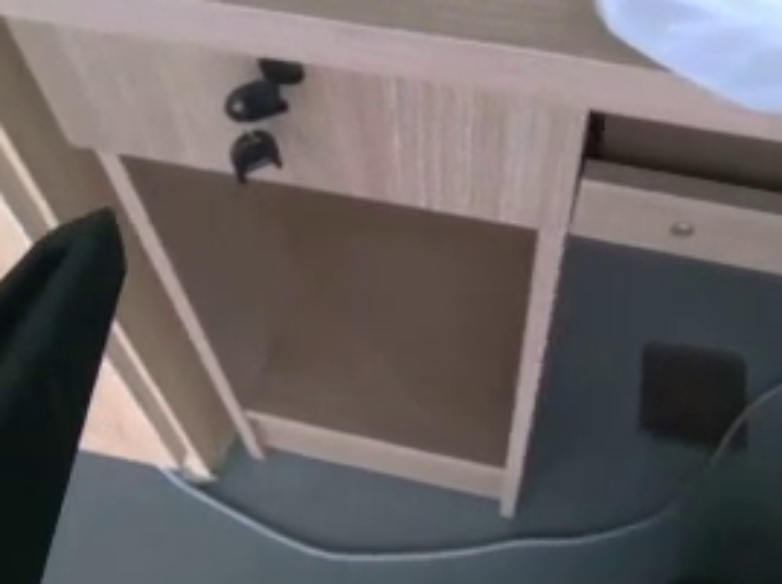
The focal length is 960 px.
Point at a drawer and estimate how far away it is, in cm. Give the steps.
Pixel: (417, 143)
Edge pixels: (36, 77), (565, 170)
Span in pixels = √((565 − 36)² + (170 − 77)²) = 537 px
True span ≈ 28.5 cm
Distance = focal length × true span ÷ span in pixels = 960 × 28.5 ÷ 537 = 50.9 cm
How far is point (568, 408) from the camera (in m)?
1.075
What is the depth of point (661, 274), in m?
1.169
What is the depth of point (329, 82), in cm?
45.7
